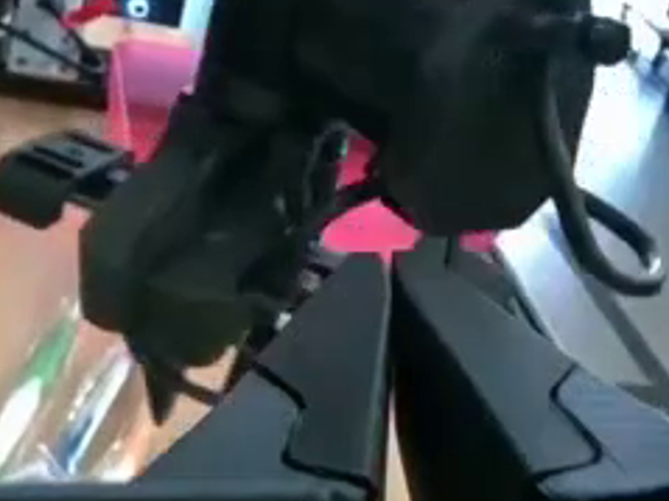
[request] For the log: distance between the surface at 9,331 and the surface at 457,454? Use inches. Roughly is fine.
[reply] 17 in
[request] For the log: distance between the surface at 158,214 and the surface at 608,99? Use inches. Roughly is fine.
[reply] 141 in
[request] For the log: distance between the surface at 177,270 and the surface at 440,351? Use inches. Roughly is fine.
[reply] 7 in
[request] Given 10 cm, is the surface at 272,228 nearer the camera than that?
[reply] no
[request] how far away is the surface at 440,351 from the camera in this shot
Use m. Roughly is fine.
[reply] 0.08 m
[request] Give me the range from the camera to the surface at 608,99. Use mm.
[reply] 3585 mm
